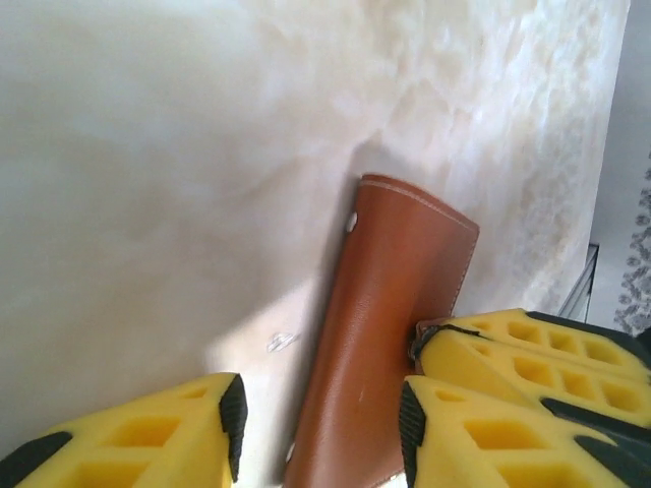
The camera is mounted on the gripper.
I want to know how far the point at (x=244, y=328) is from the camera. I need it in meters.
about 0.105 m
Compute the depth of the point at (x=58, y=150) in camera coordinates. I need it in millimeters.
about 67 mm
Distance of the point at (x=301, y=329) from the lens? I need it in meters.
about 0.122 m
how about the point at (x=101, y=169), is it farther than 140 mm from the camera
no
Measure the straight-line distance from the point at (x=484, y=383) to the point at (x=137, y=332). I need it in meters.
about 0.095 m
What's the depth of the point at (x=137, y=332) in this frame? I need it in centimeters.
about 8.4 cm
